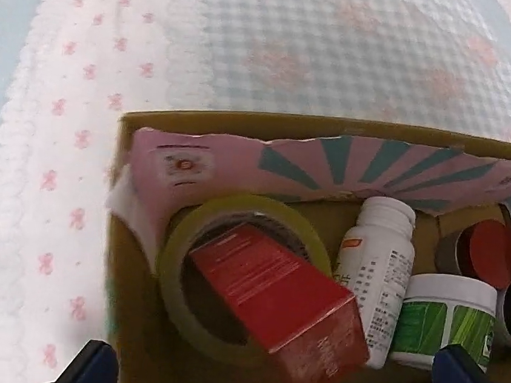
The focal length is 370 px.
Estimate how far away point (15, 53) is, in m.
0.242
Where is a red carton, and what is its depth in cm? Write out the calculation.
Position in the image: (283, 305)
Opposite edges: (246, 331), (323, 273)
Apparent size = √((323 − 246)² + (331 − 273)²) = 96 px
Real size ≈ 4.1 cm
Distance from the camera = focal length × real size / apparent size = 370 × 4.1 / 96 = 15.8 cm
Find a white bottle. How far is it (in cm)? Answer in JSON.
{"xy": [377, 269], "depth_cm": 21.8}
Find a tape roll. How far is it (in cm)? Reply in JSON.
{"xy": [180, 257], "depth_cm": 20.1}
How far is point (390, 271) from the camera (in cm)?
21.9
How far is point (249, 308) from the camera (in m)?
0.159
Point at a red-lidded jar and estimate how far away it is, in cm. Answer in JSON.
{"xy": [489, 251], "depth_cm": 24.7}
